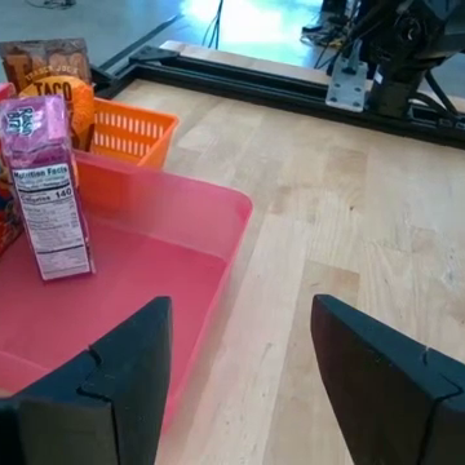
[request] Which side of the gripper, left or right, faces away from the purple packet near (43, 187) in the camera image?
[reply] right
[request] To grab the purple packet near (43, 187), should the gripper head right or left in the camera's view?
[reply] left
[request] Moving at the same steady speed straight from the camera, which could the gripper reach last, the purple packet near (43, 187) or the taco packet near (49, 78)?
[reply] the taco packet
